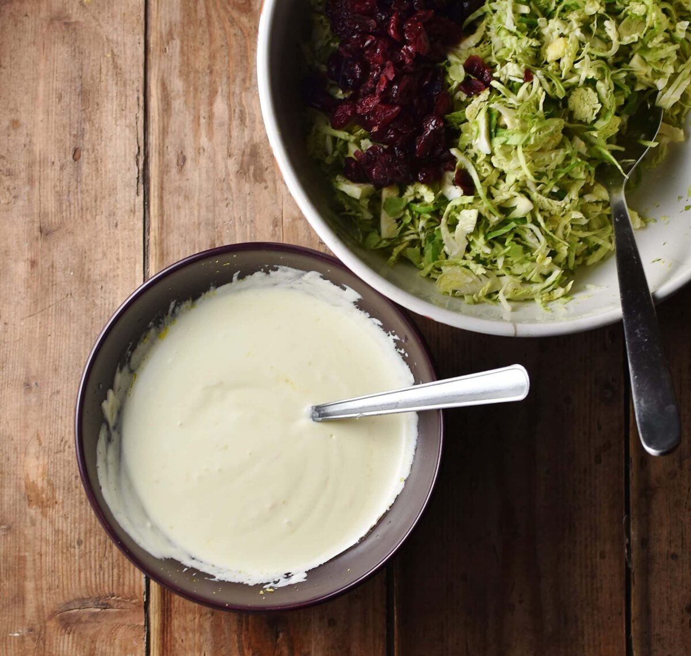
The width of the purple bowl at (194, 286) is 16.2 cm.
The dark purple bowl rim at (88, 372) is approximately 15.8 cm in width.
